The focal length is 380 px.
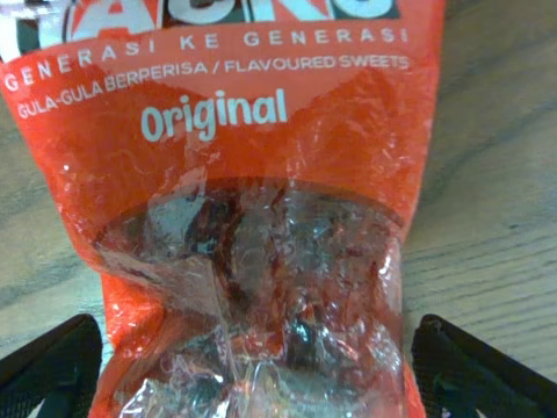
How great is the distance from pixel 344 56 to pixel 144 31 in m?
0.041

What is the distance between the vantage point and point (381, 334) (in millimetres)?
83

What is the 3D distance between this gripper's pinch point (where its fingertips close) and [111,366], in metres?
0.041

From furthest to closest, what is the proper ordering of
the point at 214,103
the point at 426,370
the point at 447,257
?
the point at 447,257 → the point at 426,370 → the point at 214,103

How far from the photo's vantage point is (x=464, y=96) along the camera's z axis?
106mm

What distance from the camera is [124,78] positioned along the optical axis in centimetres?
7.3

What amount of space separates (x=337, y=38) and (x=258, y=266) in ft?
0.160

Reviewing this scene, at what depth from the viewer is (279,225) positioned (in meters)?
0.073

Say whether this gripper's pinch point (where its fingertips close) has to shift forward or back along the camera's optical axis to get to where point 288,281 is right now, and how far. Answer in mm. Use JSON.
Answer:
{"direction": "back", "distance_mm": 17}

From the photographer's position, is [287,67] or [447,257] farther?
[447,257]

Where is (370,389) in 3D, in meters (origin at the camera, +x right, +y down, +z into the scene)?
(0.020, 0.039, 0.083)

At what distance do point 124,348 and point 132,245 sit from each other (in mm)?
41

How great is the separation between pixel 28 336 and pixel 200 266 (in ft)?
0.318

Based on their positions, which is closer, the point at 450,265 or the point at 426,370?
the point at 426,370

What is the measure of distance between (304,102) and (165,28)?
1.27 inches

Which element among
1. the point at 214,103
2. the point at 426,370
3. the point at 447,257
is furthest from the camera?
the point at 447,257

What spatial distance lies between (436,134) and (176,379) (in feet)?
0.310

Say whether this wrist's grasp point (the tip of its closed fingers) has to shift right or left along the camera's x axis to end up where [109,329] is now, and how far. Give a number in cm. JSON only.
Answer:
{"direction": "left", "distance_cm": 4.6}

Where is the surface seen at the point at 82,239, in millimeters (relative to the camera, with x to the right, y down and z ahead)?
(-44, 7, 83)

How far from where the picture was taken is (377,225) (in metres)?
0.077

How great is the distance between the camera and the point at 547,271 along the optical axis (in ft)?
0.389

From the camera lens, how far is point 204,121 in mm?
71

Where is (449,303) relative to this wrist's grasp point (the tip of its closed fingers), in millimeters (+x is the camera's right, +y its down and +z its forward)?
(60, -5, 27)

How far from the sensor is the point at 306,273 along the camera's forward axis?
77 millimetres

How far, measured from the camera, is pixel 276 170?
0.070m

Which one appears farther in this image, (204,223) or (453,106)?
(453,106)

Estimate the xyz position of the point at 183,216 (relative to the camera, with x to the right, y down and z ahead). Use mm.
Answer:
(-19, 1, 74)
